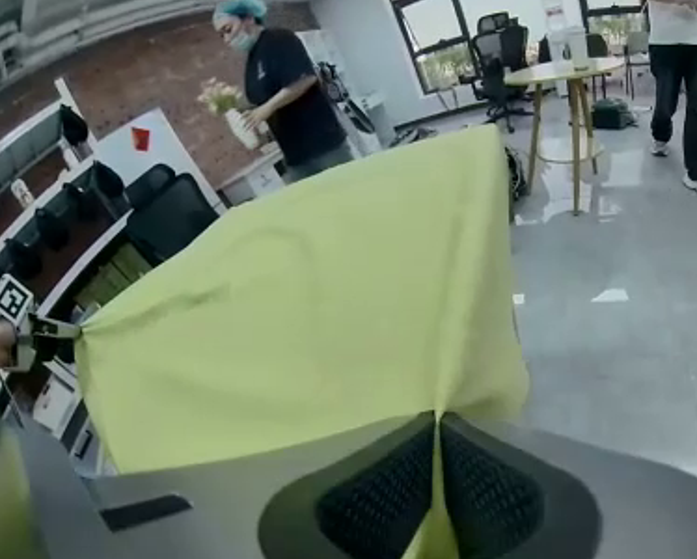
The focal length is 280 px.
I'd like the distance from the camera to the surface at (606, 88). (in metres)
3.49
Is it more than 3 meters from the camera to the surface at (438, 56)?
yes
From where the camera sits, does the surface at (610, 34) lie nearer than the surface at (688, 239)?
no
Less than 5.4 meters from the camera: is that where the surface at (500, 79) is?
yes
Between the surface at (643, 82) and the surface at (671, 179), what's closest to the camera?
surface at (671, 179)
